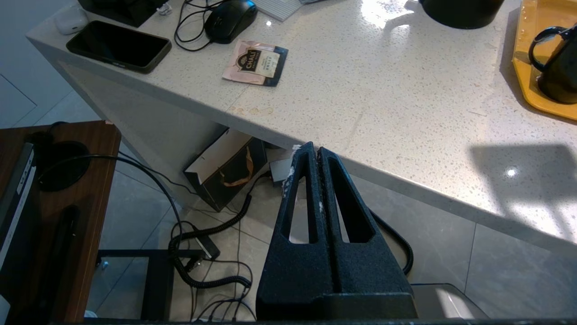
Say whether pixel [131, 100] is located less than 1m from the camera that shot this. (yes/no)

Yes.

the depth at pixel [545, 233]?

About 0.348m.

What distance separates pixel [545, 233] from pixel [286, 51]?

About 0.441m.

